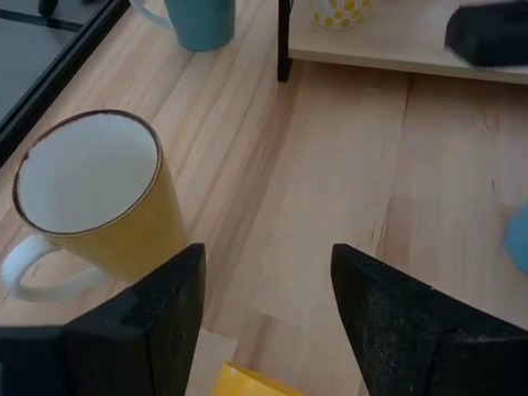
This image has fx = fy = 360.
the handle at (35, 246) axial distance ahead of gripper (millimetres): 94
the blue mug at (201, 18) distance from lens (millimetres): 404
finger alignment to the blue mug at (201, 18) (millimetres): left 58 / up 114
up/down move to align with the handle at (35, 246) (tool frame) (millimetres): down 43
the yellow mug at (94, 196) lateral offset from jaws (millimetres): left 99
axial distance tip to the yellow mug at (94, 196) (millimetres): 103
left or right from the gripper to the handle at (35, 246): left
